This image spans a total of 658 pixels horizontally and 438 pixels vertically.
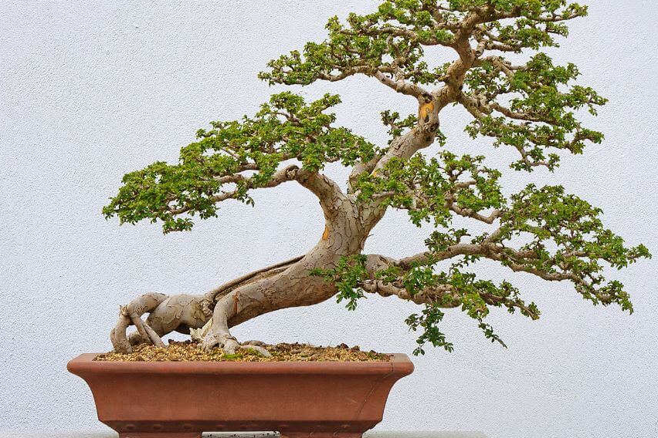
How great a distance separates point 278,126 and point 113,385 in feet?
2.49

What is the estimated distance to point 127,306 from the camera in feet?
9.17

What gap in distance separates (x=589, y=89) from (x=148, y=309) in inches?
51.5

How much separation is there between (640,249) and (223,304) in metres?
1.09

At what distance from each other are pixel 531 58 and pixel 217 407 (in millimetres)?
1192

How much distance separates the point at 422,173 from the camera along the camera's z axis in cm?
258

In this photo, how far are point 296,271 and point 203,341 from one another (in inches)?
12.8

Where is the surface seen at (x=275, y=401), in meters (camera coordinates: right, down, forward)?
(-0.13, 0.43, 2.52)

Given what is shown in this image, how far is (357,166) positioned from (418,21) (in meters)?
0.45

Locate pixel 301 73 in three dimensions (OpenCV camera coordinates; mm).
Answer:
(-73, -386, 2811)

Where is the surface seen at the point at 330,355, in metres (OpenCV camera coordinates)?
(0.00, 0.34, 2.63)

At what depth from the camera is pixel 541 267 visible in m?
2.63

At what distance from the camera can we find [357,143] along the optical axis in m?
2.68

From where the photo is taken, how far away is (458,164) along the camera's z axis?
259 centimetres

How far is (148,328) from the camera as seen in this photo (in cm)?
283

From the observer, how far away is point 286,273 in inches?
114

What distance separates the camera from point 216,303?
9.52 feet

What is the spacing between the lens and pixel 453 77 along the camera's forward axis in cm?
284
